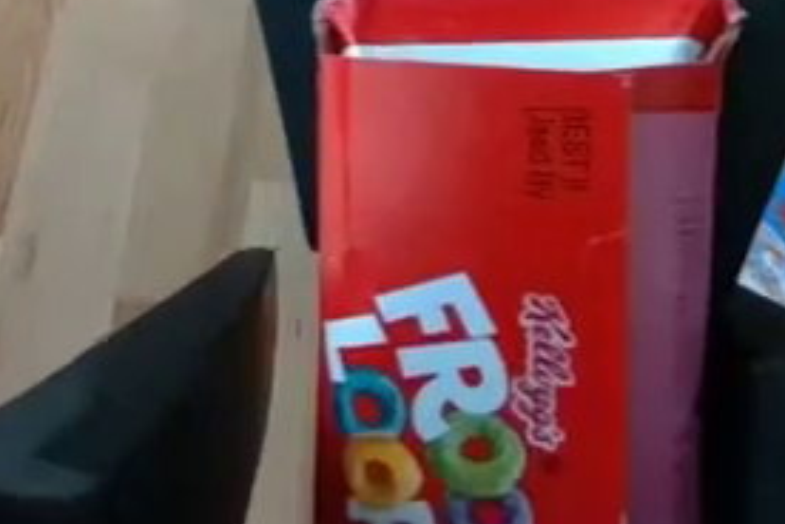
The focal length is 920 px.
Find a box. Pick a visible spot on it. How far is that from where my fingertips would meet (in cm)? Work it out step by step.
Where the fingertips would meet: at (472, 294), depth: about 11.0 cm
Box: at (510, 323), depth: about 7.4 cm
Ahead = object depth - fingertip depth = 7.4 - 11.0 = -3.6 cm
Right of the fingertips: about 0.0 cm
Down from the fingertips: about -0.4 cm
Total distance = sqrt(ahead^2 + right^2 + down^2) = sqrt((-3.6)^2 + 0.0^2 + (-0.4)^2) = 3.6 cm
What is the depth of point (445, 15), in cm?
7.8
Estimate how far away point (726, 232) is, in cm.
8.8
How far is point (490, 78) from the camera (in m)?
0.076
